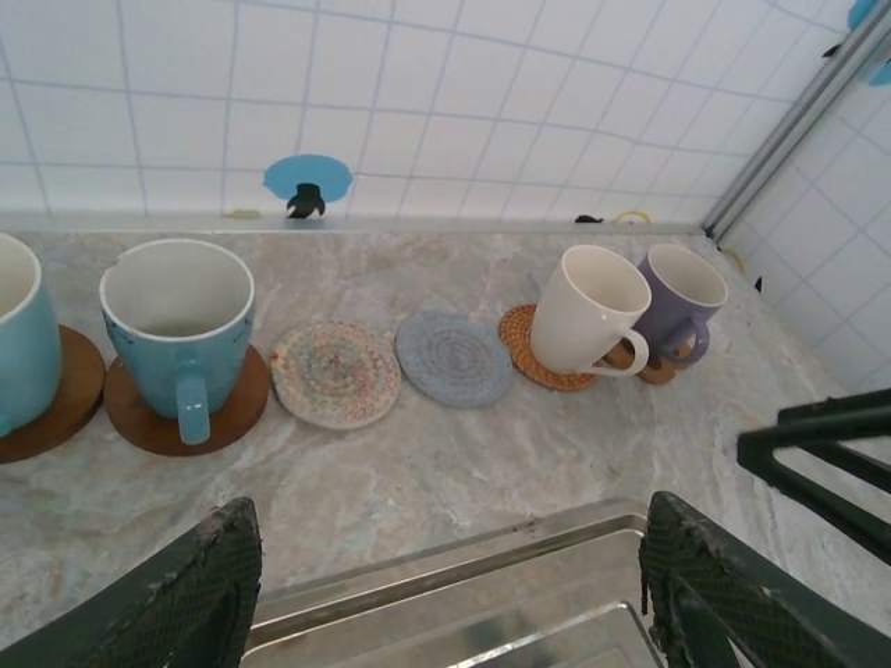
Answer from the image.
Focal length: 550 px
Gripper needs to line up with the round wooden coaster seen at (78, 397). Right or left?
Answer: Left.
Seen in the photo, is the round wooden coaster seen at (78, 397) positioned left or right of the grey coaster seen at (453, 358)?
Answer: Left.
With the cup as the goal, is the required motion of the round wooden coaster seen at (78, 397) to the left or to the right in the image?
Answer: Right.
